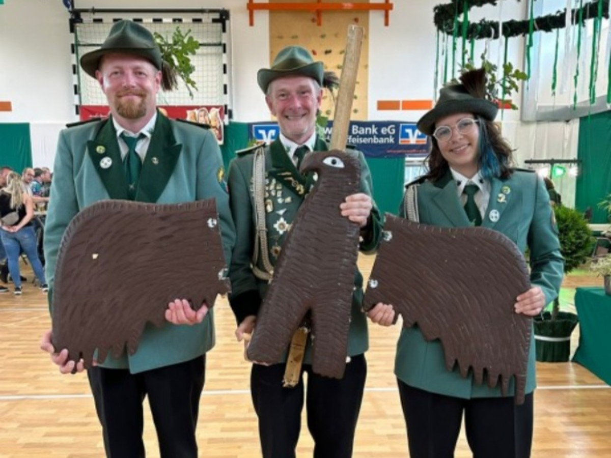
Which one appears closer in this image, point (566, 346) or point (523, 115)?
point (566, 346)

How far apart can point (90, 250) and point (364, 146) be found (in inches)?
330

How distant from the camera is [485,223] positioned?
4.08ft

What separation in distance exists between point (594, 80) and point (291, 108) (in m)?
5.93

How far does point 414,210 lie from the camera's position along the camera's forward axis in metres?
1.29

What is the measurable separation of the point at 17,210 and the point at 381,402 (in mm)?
4564

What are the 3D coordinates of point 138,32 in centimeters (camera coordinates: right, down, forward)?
(-43, -51, 120)

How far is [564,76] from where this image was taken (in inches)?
199

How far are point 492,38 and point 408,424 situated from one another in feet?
21.2

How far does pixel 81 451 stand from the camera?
215 centimetres

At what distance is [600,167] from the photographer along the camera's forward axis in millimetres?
8047

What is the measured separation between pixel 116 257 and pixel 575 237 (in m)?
3.04

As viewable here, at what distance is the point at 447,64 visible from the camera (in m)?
8.16

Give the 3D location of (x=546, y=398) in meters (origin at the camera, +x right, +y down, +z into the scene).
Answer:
(1.38, 0.97, 2.65)

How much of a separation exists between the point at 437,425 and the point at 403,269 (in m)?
0.44

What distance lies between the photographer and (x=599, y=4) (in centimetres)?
451

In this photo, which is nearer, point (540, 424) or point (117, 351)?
point (117, 351)

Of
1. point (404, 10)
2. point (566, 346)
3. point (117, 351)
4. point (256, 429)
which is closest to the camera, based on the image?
point (117, 351)

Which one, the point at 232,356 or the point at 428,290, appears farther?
the point at 232,356

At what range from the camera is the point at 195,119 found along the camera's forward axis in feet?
27.2

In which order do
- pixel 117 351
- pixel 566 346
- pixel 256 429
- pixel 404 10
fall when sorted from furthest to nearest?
pixel 404 10
pixel 566 346
pixel 256 429
pixel 117 351

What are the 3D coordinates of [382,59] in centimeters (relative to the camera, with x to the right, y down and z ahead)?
(150, -332, 909)

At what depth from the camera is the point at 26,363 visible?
3238 mm
